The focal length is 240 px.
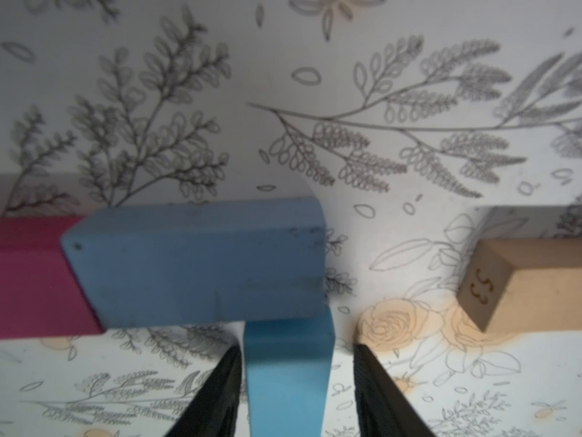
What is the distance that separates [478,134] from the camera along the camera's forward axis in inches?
2.51

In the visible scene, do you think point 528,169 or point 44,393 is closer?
point 528,169

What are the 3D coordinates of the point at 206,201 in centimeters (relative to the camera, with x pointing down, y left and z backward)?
(-0.4, 2.3, -6.8)

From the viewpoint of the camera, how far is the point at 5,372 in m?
0.093

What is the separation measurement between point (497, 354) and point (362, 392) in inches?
2.63

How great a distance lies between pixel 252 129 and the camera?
61 mm

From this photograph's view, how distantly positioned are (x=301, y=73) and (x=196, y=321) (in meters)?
0.065

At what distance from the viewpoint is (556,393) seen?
0.388 ft

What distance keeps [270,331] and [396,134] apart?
2.43 inches

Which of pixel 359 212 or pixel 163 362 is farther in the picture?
pixel 163 362

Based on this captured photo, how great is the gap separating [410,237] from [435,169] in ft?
0.067

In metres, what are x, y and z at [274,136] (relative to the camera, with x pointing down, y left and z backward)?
(-0.019, 0.004, -0.062)

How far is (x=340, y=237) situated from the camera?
0.246 ft

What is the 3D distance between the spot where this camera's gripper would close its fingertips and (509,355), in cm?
9.3

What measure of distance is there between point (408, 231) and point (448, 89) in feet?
0.121

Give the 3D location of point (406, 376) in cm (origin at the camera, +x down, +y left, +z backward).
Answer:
(6.4, -5.0, -10.6)

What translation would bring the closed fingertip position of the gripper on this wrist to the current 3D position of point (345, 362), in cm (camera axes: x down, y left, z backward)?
(0.5, -2.1, -0.5)

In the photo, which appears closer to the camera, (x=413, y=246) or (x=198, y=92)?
(x=198, y=92)

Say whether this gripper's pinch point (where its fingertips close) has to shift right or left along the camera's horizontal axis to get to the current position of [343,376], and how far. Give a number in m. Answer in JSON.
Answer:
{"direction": "right", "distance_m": 0.021}

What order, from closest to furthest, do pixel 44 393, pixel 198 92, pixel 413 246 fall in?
pixel 198 92
pixel 413 246
pixel 44 393

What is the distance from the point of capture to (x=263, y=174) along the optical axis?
0.215 ft

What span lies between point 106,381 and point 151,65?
0.362ft

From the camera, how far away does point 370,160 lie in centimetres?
6.5

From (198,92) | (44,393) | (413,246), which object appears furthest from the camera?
(44,393)

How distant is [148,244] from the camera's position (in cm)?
5.7

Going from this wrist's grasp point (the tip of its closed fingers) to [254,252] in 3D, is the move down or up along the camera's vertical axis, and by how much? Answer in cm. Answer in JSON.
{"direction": "up", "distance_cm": 4.2}

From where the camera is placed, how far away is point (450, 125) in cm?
6.2
